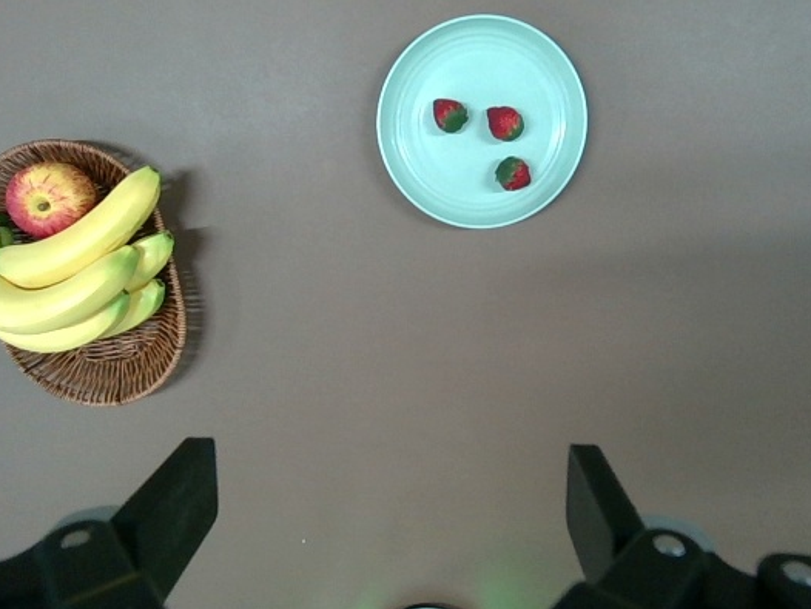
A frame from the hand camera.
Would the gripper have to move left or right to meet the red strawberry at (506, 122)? Right, as far as I can tell.
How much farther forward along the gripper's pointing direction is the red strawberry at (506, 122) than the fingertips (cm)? 40.8 cm more.
